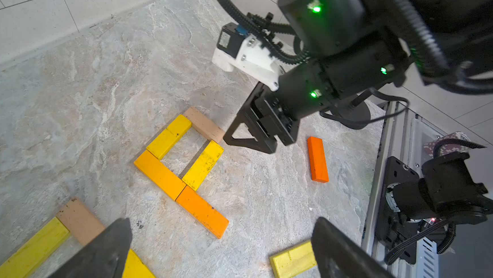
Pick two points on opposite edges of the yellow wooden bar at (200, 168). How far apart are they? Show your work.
True span: about 8.5 cm
Opposite edges: (188, 185), (219, 144)
Span in the image = sqrt((219 - 188)^2 + (185 - 144)^2) = 51 px
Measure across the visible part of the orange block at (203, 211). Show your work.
True span: about 8.6 cm
Opposite edges: (181, 192), (224, 230)
Span in the image = sqrt((224 - 181)^2 + (230 - 192)^2) = 57 px
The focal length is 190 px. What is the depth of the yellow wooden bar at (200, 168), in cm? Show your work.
Distance from the camera = focal length * true span / span in the image = 190 * 8.5 / 51 = 31.7 cm
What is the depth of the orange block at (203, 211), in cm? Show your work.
Distance from the camera = focal length * true span / span in the image = 190 * 8.6 / 57 = 28.7 cm
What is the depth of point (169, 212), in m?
0.298
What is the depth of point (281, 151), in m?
0.396
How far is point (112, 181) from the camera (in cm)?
30.1
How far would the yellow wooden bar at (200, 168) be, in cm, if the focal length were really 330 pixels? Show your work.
Distance from the camera = focal length * true span / span in the image = 330 * 8.5 / 51 = 55.0 cm
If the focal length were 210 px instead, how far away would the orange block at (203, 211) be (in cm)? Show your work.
Distance from the camera = focal length * true span / span in the image = 210 * 8.6 / 57 = 31.7 cm
